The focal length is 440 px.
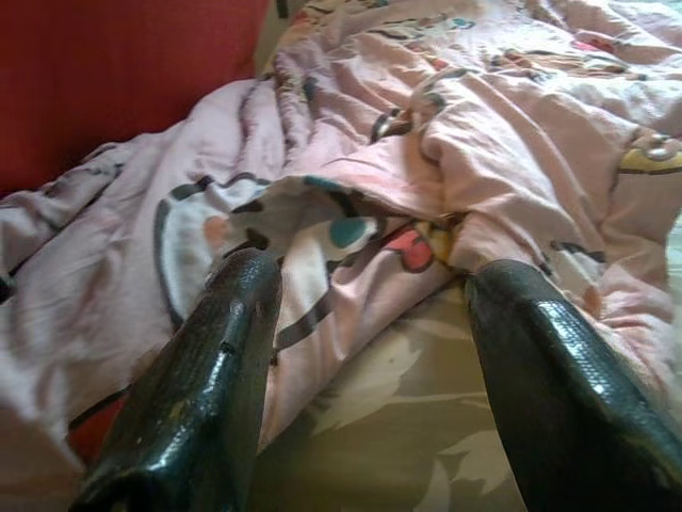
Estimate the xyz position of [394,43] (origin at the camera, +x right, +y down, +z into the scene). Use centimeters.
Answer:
(9.7, -37.6, 75.5)

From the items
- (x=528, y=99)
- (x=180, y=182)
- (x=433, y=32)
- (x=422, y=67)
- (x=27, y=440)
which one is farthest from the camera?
(x=433, y=32)

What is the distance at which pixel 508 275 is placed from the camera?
8.9 cm

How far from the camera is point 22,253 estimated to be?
283 millimetres

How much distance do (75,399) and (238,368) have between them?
23.0 cm

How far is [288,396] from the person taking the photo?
0.766ft

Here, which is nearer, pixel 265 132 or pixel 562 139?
pixel 562 139

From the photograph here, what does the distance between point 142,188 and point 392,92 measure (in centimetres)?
37.2

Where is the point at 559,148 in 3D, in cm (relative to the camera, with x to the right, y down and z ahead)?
(18.4, -8.9, 35.5)

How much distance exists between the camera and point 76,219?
0.312 metres

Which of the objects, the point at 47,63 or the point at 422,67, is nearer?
the point at 47,63

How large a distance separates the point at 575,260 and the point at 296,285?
199 millimetres

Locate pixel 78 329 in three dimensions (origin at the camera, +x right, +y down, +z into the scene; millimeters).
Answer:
(-157, 45, 254)

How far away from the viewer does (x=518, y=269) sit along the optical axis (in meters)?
0.091

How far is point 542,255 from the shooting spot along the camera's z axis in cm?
29.5

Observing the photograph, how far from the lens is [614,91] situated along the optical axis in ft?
1.412

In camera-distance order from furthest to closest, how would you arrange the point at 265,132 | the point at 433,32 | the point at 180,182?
the point at 433,32 > the point at 265,132 > the point at 180,182

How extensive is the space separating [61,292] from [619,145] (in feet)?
1.363

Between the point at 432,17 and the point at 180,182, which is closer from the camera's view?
the point at 180,182

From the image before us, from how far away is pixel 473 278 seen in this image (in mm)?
103

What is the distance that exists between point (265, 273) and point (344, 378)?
0.198m

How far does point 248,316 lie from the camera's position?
0.236 ft

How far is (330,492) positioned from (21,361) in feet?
0.657
